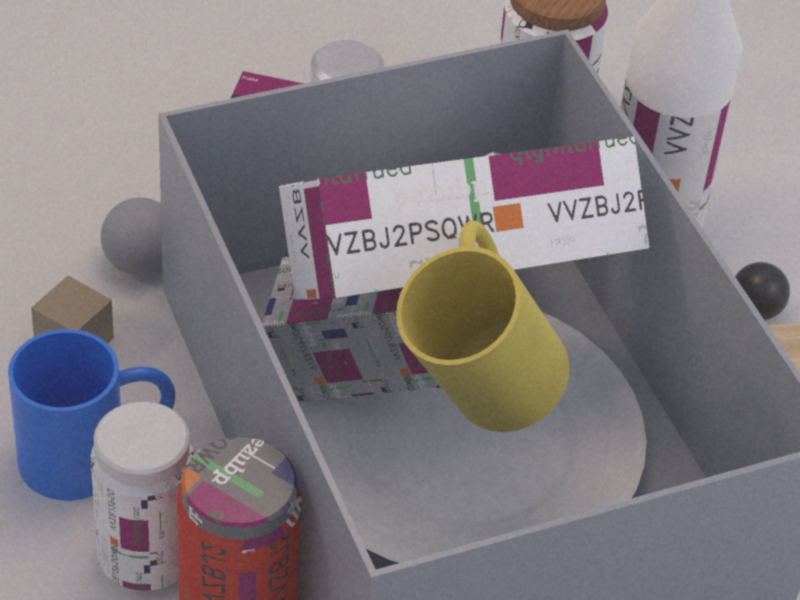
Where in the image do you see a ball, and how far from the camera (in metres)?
(134, 236), 1.510 metres

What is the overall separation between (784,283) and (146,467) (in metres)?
0.513

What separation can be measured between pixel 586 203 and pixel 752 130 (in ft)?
1.220

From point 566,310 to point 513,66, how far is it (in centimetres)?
18.2

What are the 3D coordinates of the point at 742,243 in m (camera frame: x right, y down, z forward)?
(0.259, -0.043, 1.613)

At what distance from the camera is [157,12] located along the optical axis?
1.760 m

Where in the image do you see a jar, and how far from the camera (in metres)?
(139, 493), 1.284 metres

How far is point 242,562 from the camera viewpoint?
1.251 m

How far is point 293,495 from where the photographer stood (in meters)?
1.250

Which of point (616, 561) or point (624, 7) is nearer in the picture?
point (616, 561)

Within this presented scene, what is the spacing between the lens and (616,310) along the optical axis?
152.9 centimetres

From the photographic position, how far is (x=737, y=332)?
1352 mm

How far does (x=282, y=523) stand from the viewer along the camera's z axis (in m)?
1.249

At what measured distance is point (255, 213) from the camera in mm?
1516

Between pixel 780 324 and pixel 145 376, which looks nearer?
pixel 145 376

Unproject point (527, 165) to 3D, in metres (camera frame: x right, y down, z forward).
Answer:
(0.081, -0.086, 1.359)

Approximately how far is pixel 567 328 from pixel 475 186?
0.683 feet

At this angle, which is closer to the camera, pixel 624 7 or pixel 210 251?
pixel 210 251

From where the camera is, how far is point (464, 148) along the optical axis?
1549mm
